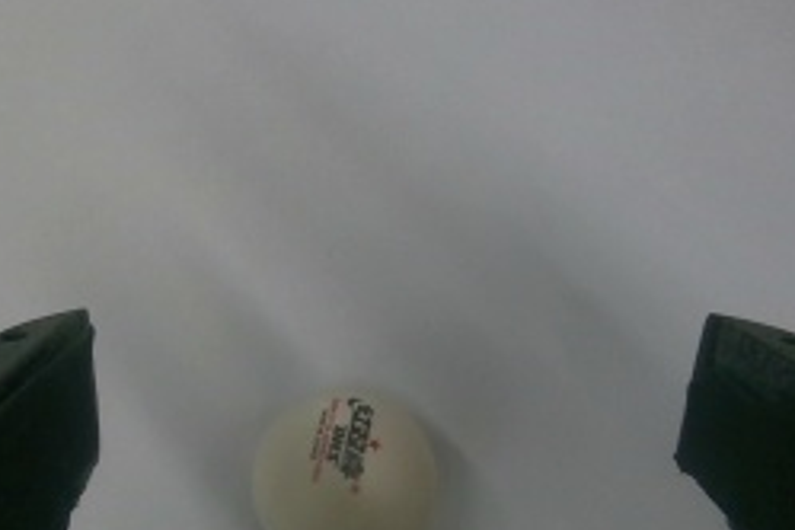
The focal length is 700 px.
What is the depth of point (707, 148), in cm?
20.0
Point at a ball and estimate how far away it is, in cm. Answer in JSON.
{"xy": [346, 464], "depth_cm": 13.4}
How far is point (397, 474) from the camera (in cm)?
13.6
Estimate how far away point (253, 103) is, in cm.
20.3
